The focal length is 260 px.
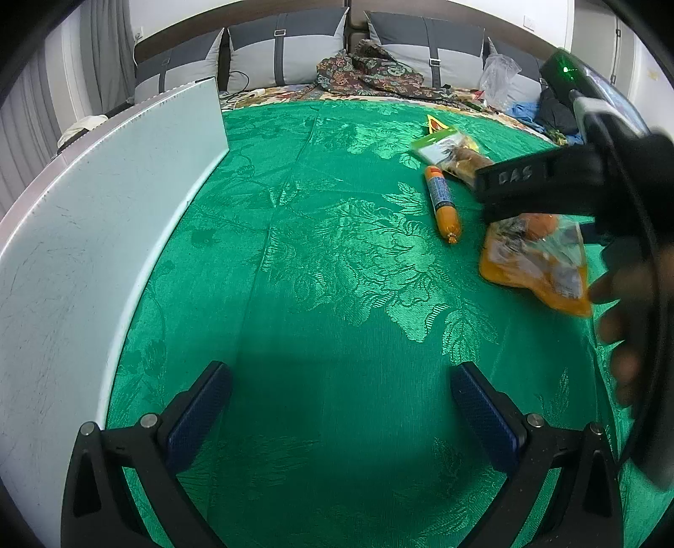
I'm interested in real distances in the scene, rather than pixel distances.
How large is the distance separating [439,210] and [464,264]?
43 mm

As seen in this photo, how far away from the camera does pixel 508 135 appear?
0.34 m

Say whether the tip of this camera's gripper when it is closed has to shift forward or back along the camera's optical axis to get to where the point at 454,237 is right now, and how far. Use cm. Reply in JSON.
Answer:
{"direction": "forward", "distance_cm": 2.7}

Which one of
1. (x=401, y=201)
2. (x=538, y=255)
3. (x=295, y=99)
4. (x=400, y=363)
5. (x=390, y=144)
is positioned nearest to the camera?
(x=400, y=363)

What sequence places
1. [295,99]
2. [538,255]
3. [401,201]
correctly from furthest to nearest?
[295,99]
[401,201]
[538,255]

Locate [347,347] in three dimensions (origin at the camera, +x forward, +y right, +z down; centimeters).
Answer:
(12.0, 0.4, 2.7)

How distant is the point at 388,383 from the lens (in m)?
0.11

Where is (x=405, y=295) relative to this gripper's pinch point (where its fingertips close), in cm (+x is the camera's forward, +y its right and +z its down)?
(0.8, 3.5, -3.2)

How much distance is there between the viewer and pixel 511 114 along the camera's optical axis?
79.5 cm

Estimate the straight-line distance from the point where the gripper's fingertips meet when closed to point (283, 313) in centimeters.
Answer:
3.7

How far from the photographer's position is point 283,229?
170 millimetres

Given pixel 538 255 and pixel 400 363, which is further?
pixel 538 255

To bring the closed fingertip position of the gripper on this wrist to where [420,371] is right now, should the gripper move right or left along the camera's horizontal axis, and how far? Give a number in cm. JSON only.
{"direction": "right", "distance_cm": 3.7}

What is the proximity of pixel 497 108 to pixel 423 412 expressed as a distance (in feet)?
4.30

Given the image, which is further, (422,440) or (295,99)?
(295,99)

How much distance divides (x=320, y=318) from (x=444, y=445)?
0.279ft

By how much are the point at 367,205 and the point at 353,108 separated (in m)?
0.29

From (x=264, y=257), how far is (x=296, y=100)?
2.505 feet

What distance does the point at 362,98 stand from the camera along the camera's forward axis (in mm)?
667

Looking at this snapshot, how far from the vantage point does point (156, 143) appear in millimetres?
132

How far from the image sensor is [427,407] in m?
0.10

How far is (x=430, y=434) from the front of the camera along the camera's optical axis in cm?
9.5

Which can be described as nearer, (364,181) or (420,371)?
(420,371)

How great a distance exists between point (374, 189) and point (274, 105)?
0.36 meters

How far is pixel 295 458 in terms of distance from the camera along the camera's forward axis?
90 millimetres

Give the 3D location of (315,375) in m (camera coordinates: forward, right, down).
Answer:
(0.112, -0.011, 0.038)

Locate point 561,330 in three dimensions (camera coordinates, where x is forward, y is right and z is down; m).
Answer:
(0.121, 0.141, 0.026)
